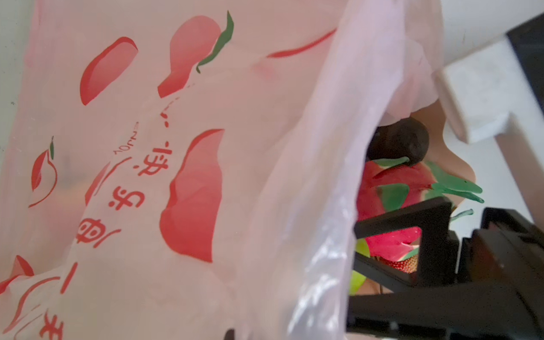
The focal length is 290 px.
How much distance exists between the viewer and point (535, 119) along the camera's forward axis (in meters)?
0.114

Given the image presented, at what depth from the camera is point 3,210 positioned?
0.775 feet

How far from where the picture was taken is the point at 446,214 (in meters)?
0.175

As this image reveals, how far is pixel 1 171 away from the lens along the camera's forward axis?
0.802 feet

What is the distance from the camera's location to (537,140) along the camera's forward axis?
0.372 feet

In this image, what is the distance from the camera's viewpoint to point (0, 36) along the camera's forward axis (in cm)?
26.1

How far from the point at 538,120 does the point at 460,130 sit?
0.022m

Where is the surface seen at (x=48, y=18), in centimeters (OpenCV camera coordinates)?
(-22.9, -14.5, 27.7)

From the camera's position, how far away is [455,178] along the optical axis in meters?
0.347

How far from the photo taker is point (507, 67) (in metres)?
0.117

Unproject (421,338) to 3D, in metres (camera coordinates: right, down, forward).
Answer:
(0.050, 0.054, 0.101)

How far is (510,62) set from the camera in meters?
0.117

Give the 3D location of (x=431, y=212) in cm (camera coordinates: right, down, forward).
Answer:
(9.0, 2.3, 17.5)
